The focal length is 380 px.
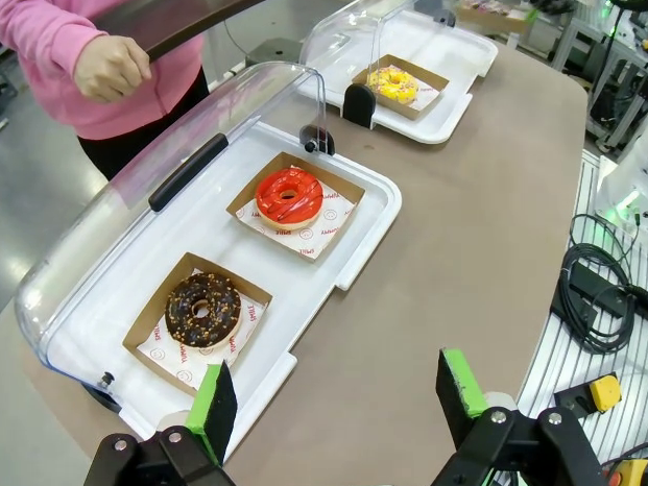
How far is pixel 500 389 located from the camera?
40.2cm

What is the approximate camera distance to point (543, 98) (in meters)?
0.708

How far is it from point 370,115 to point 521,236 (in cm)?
30.8

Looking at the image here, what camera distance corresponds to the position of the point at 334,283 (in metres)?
0.444

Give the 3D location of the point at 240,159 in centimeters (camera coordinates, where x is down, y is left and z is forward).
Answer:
(-13.2, 13.1, 57.3)

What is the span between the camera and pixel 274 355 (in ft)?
1.351

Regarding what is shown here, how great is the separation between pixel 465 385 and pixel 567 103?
2.874 ft

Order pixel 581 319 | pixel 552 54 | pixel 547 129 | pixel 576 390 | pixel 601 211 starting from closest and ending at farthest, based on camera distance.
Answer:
pixel 576 390 → pixel 581 319 → pixel 547 129 → pixel 601 211 → pixel 552 54

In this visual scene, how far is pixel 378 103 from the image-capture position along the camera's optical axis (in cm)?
63.1

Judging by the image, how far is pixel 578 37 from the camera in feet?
6.636

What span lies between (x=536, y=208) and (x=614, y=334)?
32.1 cm

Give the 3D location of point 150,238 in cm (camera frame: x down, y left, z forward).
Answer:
(-0.7, 24.5, 49.5)

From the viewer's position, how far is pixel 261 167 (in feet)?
1.846

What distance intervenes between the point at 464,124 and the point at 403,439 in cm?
53.7

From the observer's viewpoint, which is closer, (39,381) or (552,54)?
(39,381)

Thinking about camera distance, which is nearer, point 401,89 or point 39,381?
point 39,381

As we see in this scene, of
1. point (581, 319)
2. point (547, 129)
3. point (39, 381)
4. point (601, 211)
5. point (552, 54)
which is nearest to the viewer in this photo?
point (39, 381)

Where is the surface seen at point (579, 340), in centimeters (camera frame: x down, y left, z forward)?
(18.1, -47.8, 57.6)

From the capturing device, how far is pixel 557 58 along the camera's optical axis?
176.9 cm

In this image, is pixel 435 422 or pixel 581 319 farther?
pixel 581 319

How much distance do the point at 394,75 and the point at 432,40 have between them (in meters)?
0.258

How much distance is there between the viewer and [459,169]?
0.579 meters

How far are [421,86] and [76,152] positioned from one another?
2.034 m
